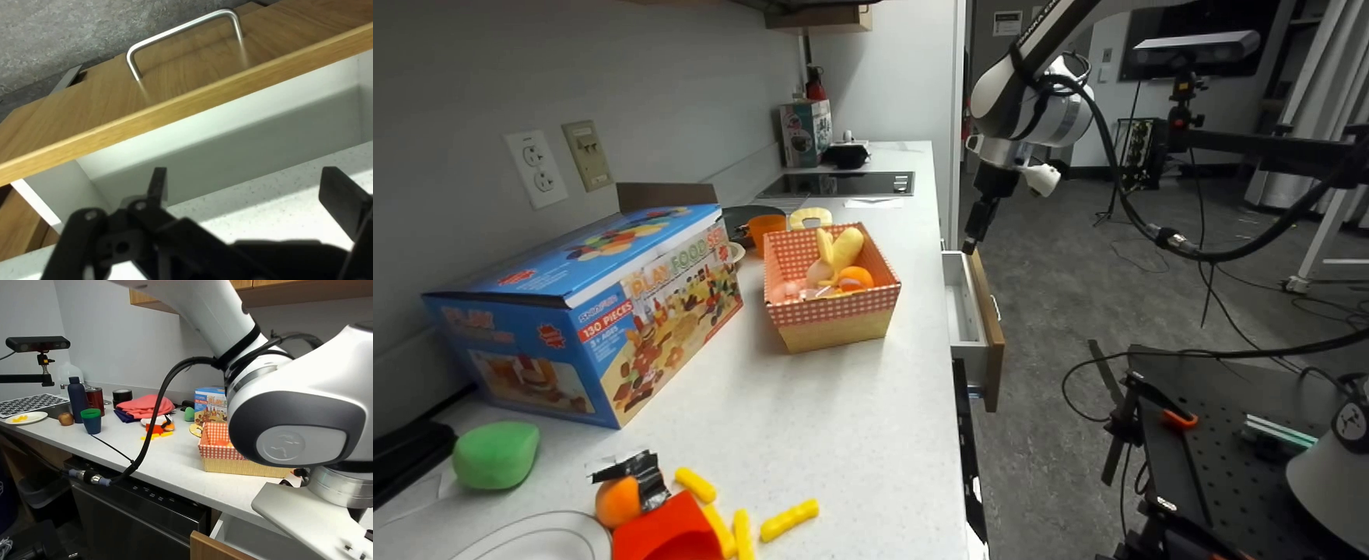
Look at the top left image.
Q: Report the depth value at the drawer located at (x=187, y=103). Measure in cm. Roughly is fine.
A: 21 cm
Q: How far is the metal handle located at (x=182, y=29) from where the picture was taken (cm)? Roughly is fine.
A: 25 cm
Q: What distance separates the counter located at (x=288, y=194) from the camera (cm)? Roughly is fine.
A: 22 cm
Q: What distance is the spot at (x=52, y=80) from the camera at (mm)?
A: 951 mm
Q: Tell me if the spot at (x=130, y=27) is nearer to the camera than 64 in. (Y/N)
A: Y
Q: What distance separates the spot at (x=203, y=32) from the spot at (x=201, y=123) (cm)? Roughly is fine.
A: 11 cm
